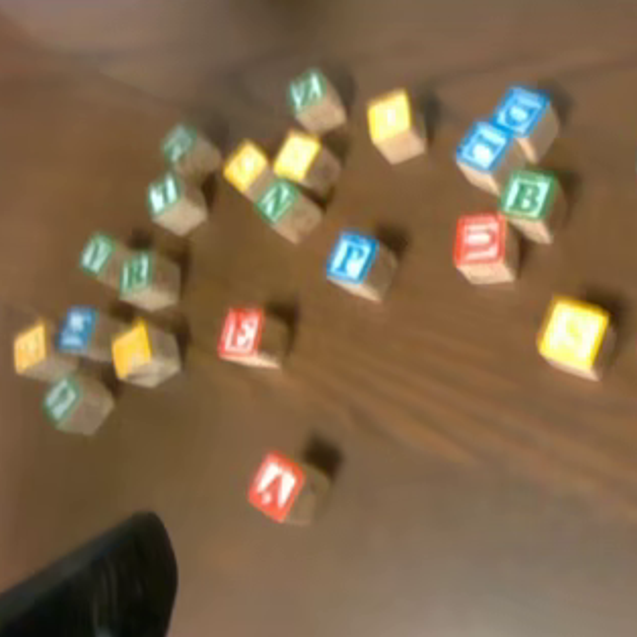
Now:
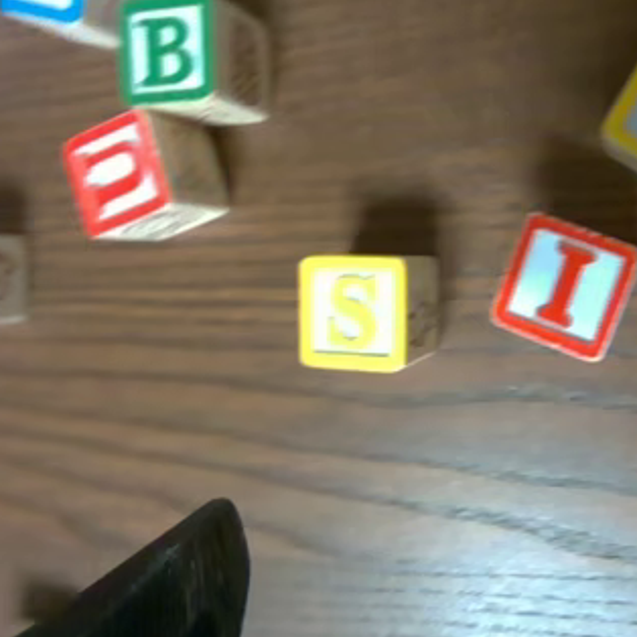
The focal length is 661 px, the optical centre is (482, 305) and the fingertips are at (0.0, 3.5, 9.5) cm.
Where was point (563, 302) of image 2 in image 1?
out of view
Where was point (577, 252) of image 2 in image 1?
out of view
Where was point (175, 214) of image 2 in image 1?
[496, 270]
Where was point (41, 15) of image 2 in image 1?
[473, 167]
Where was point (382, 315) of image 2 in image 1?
[587, 339]
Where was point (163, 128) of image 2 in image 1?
[508, 230]
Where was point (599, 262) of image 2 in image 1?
out of view
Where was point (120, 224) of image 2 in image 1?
[472, 264]
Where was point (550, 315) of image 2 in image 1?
out of view
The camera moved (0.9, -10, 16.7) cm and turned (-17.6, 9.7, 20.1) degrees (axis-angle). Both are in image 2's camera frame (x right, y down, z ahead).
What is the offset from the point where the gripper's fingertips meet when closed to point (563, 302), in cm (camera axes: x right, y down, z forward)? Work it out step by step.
Match in image 1: out of view, so can't triangulate
Depth by eye ≈ 16.3 cm
Right of the camera = (x − centre x) × depth / focal length = (563 − 482) × 16.3 / 661 = 2.0 cm
Down from the camera = (y − centre y) × depth / focal length = (302 − 305) × 16.3 / 661 = -0.1 cm
From the fingertips = (right, down, depth) − fingertips = (2.0, -0.1, 16.3) − (0.0, 3.5, 9.5) = (2.0, -3.6, 6.8) cm
Is that point where the fingertips would close? no
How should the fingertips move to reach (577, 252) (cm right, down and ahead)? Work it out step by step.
Match in image 1: out of view, so can't triangulate
Depth by eye ≈ 16.1 cm
Right of the camera = (x − centre x) × depth / focal length = (577 − 482) × 16.1 / 661 = 2.3 cm
Down from the camera = (y − centre y) × depth / focal length = (252 − 305) × 16.1 / 661 = -1.3 cm
From the fingertips = (right, down, depth) − fingertips = (2.3, -1.3, 16.1) − (0.0, 3.5, 9.5) = (2.3, -4.8, 6.6) cm
Is that point where the fingertips would close? no
